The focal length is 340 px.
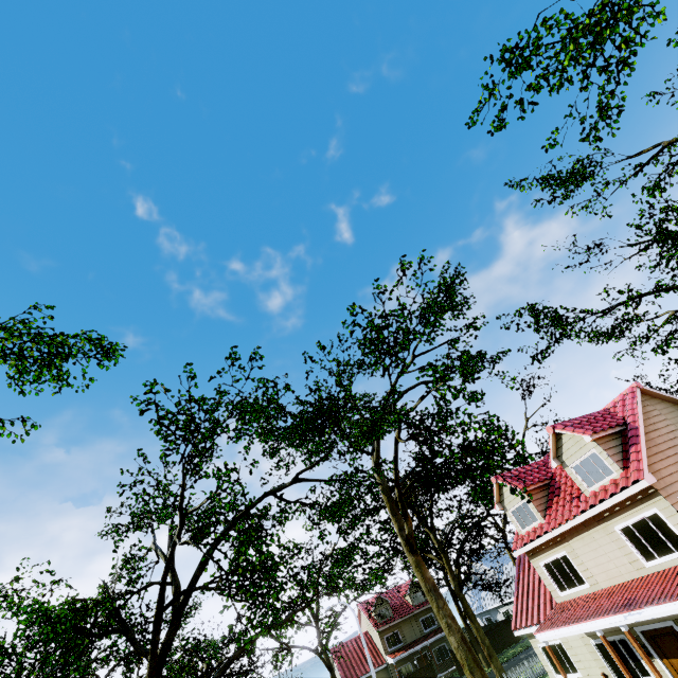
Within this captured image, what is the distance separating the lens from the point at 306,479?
11523mm

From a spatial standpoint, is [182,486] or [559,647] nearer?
[182,486]

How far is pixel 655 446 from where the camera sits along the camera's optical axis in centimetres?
1318

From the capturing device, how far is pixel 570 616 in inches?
540

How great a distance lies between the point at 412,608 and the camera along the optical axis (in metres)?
42.4

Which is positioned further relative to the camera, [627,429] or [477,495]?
[477,495]

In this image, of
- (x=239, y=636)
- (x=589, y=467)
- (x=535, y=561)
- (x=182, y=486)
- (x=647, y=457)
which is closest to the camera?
(x=239, y=636)

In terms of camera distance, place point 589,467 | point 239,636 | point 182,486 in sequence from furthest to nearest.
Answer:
point 589,467 > point 182,486 > point 239,636

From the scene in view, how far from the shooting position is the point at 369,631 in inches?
1684

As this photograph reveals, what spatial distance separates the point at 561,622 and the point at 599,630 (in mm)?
1836

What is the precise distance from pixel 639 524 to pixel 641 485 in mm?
1928

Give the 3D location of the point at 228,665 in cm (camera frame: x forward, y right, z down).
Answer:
(991, -324, 955)

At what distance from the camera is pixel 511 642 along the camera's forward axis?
37.9 metres

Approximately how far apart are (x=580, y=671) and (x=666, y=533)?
10175 mm

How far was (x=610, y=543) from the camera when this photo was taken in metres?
13.3

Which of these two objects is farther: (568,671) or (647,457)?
(568,671)

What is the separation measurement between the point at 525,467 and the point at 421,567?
34.2 feet

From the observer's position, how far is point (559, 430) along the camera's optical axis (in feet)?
47.4

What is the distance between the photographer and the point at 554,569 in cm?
1580

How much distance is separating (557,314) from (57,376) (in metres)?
31.2

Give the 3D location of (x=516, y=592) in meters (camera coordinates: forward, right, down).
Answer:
(20.25, 10.60, 15.16)

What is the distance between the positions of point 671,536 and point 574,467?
3.37 meters

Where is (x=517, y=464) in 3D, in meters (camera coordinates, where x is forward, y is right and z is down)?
(16.72, 8.80, 6.19)
